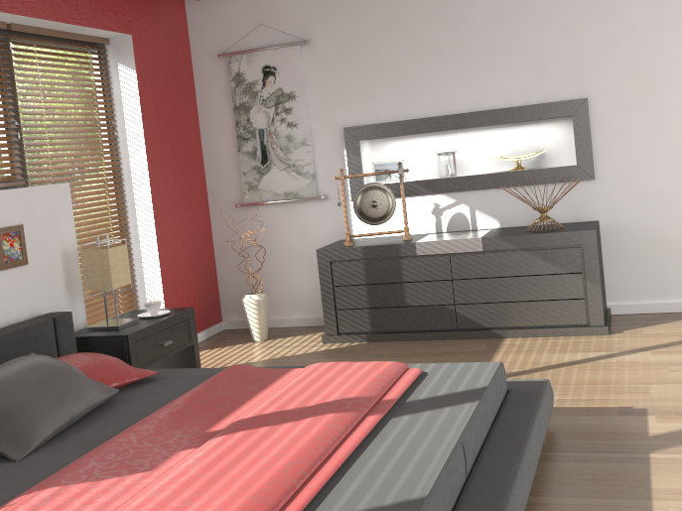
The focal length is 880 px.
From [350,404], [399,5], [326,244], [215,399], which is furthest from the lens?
[326,244]

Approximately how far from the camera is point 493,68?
223 inches

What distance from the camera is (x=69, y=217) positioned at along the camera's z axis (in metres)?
4.65

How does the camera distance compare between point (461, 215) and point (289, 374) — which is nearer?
point (289, 374)

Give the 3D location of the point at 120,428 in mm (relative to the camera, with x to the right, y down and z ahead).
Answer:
(-785, 614, 3139)

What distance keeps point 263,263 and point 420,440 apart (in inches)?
149

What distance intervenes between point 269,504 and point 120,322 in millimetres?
2585

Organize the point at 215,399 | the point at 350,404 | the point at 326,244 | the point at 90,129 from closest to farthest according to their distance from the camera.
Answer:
1. the point at 350,404
2. the point at 215,399
3. the point at 90,129
4. the point at 326,244

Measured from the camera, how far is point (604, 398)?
13.0 feet

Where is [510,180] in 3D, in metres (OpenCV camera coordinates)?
(1.09, -0.49, 5.71)

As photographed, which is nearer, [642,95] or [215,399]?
[215,399]

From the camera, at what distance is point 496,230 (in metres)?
5.58

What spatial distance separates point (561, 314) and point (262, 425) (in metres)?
2.82

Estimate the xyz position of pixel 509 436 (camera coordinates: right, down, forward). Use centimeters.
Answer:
(57, 61, 302)

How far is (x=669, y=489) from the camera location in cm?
293

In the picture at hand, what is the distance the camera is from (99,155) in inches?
218

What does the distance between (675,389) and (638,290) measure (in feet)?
5.56

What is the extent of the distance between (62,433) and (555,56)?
151 inches

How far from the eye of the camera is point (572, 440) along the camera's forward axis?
347cm

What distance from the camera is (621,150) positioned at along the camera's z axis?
549cm

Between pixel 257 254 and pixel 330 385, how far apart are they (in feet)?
10.5

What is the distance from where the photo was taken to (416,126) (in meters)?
5.85
